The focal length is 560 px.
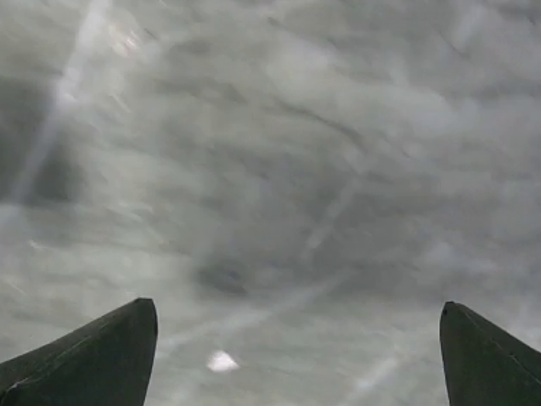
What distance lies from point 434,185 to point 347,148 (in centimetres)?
2.7

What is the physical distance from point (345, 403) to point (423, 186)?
8.9cm

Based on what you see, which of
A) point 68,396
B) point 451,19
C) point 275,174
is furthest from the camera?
point 275,174

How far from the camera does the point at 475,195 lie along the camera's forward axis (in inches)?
5.97

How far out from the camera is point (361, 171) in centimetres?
15.0

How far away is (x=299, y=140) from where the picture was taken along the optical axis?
5.77 inches

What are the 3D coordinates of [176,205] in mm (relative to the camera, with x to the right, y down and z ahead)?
(-26, 1, 157)

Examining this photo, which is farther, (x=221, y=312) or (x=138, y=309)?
(x=221, y=312)

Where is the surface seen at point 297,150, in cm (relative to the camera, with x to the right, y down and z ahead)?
(0.7, -1.4, 14.8)

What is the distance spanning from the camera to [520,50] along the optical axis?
5.21 inches

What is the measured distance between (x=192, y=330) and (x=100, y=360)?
0.222 feet

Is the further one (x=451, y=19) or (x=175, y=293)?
(x=175, y=293)

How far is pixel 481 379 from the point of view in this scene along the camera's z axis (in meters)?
0.10

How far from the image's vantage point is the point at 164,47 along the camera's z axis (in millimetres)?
137

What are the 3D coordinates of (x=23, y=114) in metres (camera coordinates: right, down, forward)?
(-0.062, -0.022, 0.147)

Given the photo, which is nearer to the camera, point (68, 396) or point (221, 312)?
point (68, 396)

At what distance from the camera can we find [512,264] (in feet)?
0.53

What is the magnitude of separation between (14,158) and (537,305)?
0.523 ft

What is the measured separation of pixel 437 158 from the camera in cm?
14.7

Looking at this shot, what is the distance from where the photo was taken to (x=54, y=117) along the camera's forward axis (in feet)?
0.48

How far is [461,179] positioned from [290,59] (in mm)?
56

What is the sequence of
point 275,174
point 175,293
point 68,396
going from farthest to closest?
point 175,293, point 275,174, point 68,396

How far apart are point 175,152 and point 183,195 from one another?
1.3 centimetres
